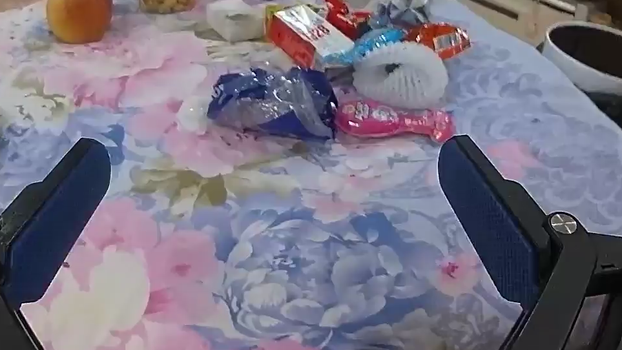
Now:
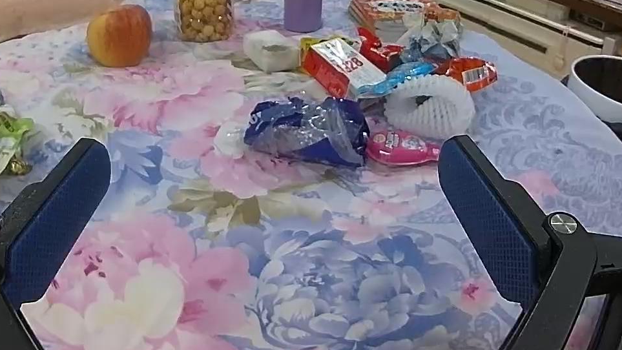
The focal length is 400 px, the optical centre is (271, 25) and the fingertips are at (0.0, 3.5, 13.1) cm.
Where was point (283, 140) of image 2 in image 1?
[247, 113]
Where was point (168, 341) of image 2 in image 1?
[136, 334]
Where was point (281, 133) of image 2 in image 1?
[245, 107]
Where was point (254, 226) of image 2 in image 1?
[220, 207]
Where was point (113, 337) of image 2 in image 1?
[79, 331]
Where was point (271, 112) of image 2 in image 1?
[234, 84]
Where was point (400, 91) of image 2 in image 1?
[369, 59]
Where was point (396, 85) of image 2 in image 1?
[365, 53]
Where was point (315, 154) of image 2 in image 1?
[281, 128]
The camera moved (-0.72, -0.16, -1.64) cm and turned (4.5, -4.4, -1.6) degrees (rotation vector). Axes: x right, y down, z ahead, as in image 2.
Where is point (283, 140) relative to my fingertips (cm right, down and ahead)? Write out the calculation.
Match in image 1: (247, 113)
Lens distortion: small
Without the rotation = (247, 113) rotated by (-4.5, 4.4, 1.6) degrees = (275, 146)
Disparity in x = 275 - 283 = -8 px, too small to triangulate
Depth by eye ≈ 31.8 cm
Right of the camera ≈ 0.9 cm
Down from the camera ≈ 9.4 cm
From the fingertips = (right, down, depth) - fingertips = (0.9, 9.4, 31.8) - (0.0, 3.5, 13.1) = (0.9, 5.9, 18.7) cm
Between the fingers? no
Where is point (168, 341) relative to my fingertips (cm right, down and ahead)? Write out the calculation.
Match in image 1: (136, 334)
Lens distortion: noticeable, but triangulation still works here
Without the rotation = (136, 334) rotated by (-4.5, 4.4, 1.6) degrees = (152, 375)
Disparity in y = 375 - 341 = 34 px
Pixels from centre = 375 - 25 = 350 px
Depth = (focal length × move down - pixels from centre × move ahead) / disparity = (400 × (-0.16) - 350 × (-1.64)) / 34 = (-64 - (-574)) / 34 = 510 / 34 = 15.0 cm
Right of the camera ≈ -5.2 cm
Down from the camera ≈ 16.1 cm
From the fingertips = (right, down, depth) - fingertips = (-5.2, 16.1, 15.0) - (0.0, 3.5, 13.1) = (-5.2, 12.6, 1.9) cm
Between the fingers? no
